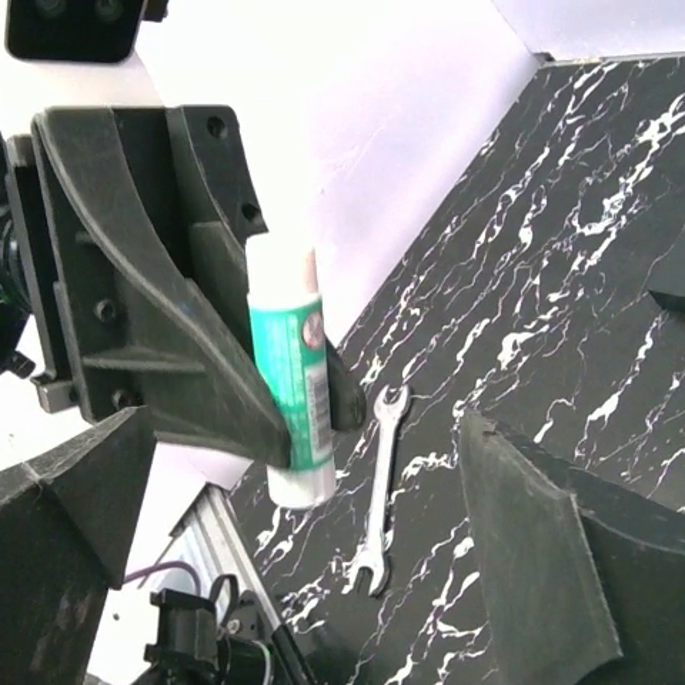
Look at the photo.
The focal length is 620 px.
- From the tips of the fingers, how far is it to the teal glue stick at [281, 263] (mm)?
- 40 mm away.
